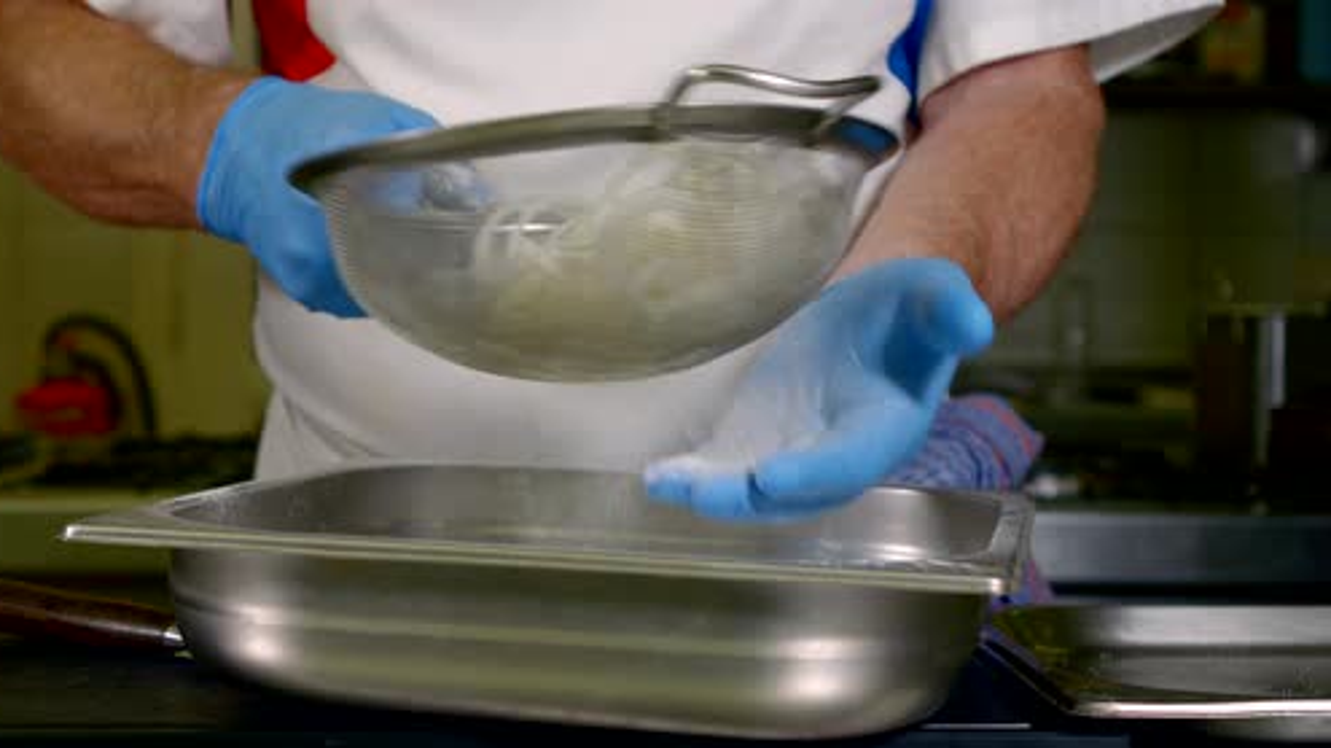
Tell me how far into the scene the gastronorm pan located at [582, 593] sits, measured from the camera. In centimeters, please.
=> 92.1
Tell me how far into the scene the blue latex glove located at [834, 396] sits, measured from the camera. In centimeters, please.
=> 103.6
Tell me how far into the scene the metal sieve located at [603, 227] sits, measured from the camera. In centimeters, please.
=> 94.3
